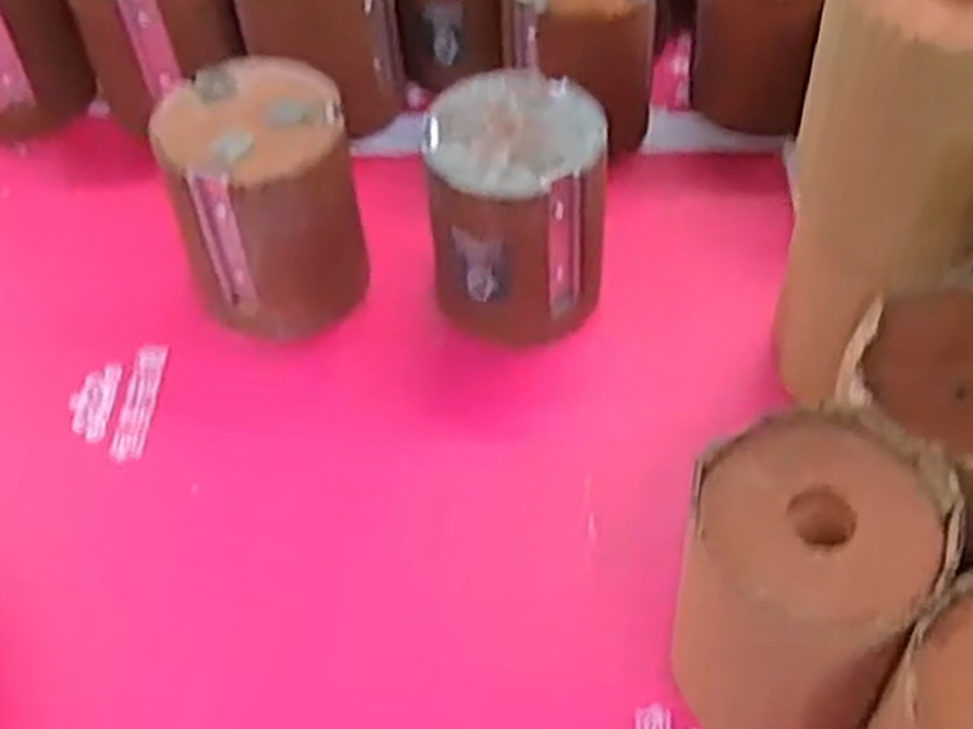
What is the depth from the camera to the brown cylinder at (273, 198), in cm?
51.5
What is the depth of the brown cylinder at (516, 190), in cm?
52.6
